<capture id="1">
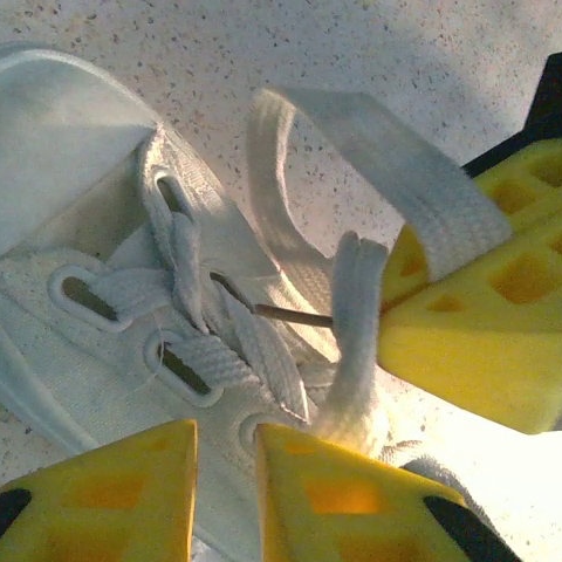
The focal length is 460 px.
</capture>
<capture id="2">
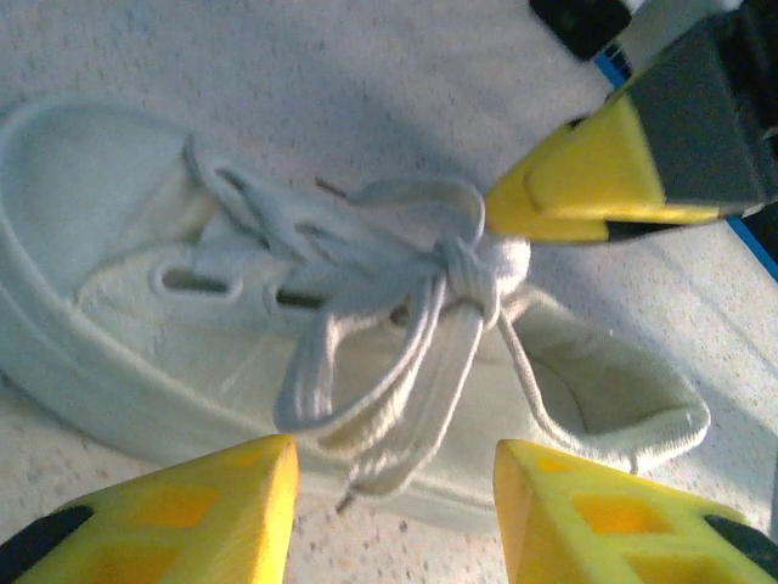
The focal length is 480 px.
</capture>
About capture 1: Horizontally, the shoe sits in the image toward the left.
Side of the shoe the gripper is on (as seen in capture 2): right
